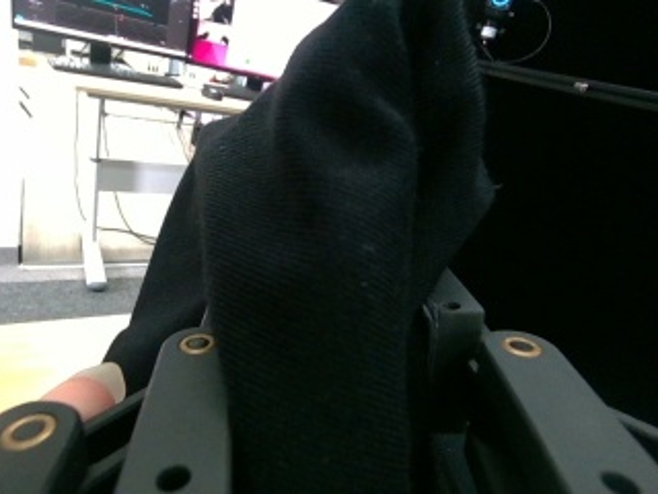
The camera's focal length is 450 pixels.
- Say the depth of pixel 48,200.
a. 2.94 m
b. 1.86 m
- b. 1.86 m
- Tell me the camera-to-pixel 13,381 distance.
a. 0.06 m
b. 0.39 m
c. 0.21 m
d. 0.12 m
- b. 0.39 m
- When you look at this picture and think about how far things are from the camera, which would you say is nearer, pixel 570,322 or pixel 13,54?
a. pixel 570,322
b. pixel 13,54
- a. pixel 570,322
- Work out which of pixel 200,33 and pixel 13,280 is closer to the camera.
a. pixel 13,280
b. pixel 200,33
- a. pixel 13,280
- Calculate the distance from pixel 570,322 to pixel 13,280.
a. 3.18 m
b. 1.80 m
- b. 1.80 m
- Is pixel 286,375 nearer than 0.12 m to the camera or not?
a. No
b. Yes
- b. Yes
